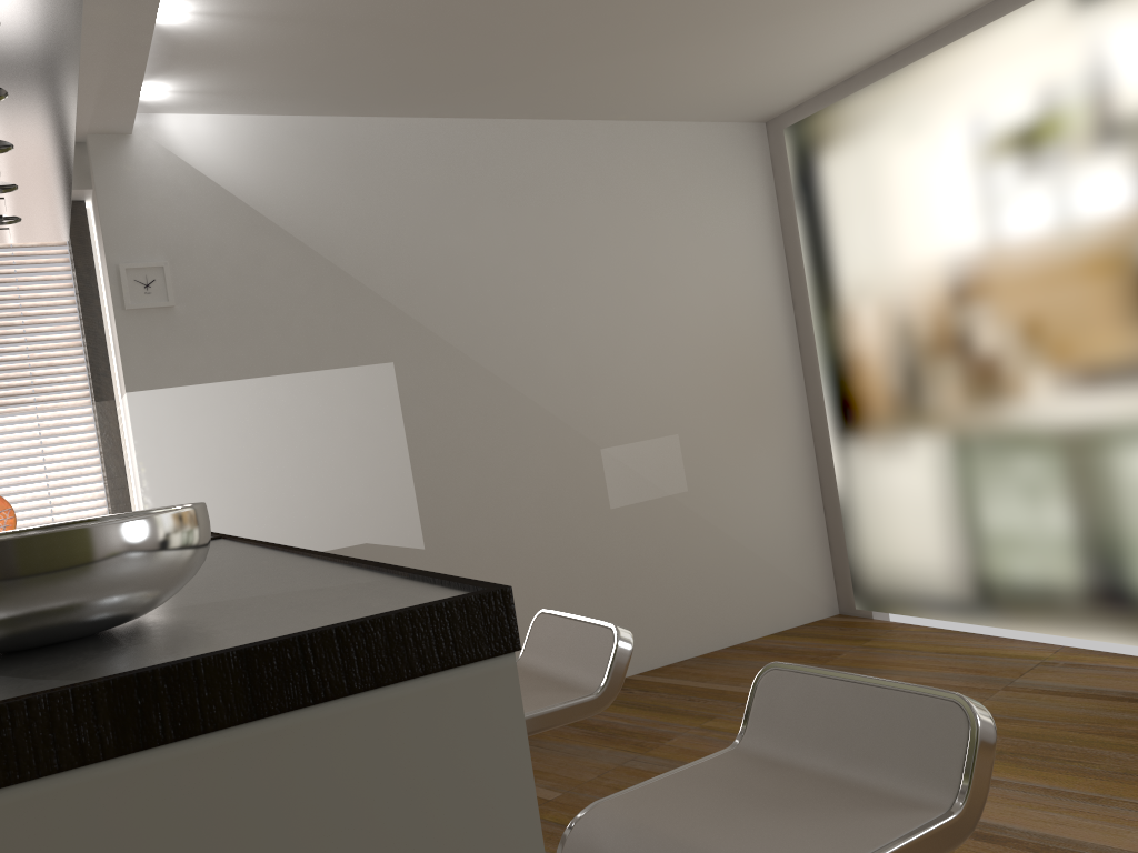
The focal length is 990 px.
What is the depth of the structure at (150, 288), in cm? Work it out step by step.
Edge pixels: (121, 285), (172, 285)
Physical size ≈ 20.1 cm
Apparent size = 172 - 121 = 51 px
Depth = focal length · physical size / apparent size = 990 · 20.1 / 51 = 390.2 cm
